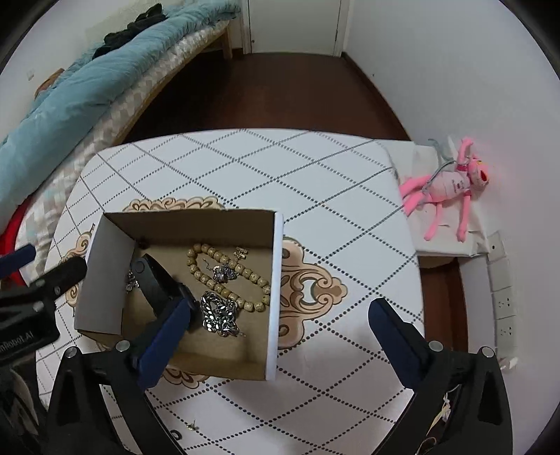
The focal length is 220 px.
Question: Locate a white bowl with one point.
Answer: not in frame

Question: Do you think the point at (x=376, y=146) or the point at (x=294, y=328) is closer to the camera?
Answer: the point at (x=294, y=328)

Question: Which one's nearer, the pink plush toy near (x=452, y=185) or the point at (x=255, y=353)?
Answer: the point at (x=255, y=353)

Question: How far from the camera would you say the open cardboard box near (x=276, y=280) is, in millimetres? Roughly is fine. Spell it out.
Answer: one hundred thirty-three millimetres

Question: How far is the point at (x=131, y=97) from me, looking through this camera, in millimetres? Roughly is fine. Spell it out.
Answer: four hundred twenty-three millimetres

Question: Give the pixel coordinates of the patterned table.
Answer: (x=315, y=168)

